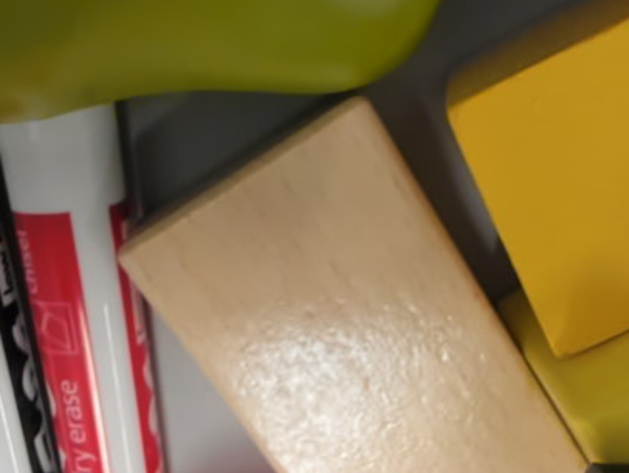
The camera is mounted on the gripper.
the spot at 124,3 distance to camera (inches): 3.4
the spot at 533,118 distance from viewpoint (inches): 4.1
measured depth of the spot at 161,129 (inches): 5.3
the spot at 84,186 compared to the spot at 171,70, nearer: spot at 171,70
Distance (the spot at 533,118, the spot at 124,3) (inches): 2.1
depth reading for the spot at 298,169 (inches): 4.6
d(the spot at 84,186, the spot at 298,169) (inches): 1.3
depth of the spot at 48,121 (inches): 4.7
